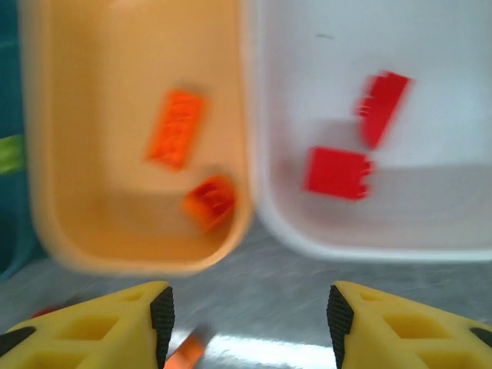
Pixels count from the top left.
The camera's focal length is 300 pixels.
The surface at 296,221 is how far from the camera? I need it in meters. 0.215
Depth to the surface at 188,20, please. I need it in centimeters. 25.8
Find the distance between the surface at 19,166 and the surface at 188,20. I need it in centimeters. 21.9
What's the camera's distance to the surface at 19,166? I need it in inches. 11.7
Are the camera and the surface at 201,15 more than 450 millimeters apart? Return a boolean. False
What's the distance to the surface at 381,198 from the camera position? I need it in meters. 0.221
